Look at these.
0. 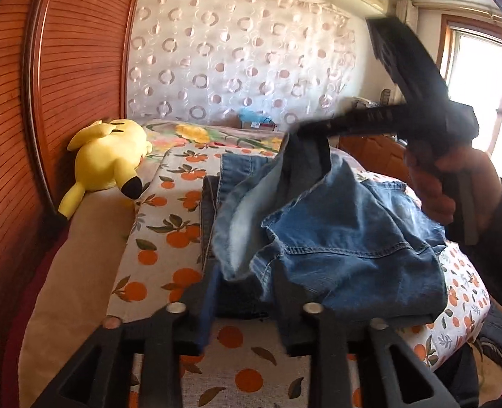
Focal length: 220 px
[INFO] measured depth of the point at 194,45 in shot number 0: 148.1 centimetres
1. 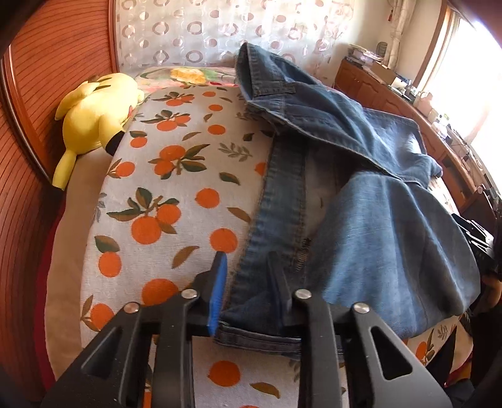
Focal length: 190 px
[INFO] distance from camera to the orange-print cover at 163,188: 15.6 centimetres
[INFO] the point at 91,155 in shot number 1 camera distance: 39.6 centimetres
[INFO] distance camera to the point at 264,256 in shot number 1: 13.8 centimetres
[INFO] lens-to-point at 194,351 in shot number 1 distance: 9.7 centimetres
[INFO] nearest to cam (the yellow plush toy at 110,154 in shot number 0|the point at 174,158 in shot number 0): the point at 174,158 in shot number 0
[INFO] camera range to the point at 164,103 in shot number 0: 174.8 centimetres
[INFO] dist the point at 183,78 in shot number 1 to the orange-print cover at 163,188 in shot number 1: 95.2 centimetres
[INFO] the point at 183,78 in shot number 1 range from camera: 79.0 centimetres
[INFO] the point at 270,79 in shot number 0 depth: 179.2 centimetres
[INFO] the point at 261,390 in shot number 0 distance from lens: 11.7 centimetres
